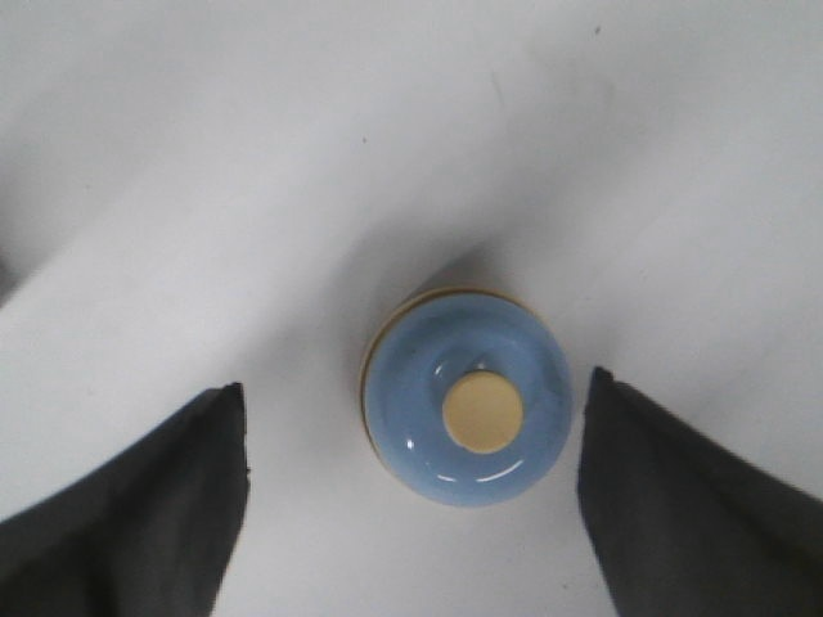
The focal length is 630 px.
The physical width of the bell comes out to 6 centimetres.
